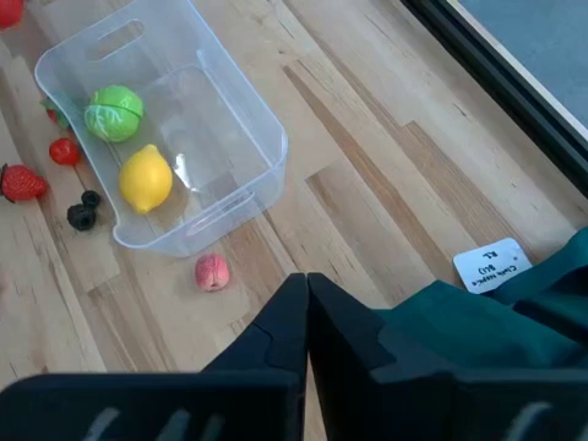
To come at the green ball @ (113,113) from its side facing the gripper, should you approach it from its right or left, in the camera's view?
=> Right.
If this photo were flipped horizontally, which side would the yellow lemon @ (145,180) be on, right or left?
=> Right.
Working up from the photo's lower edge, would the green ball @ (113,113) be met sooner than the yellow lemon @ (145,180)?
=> No.
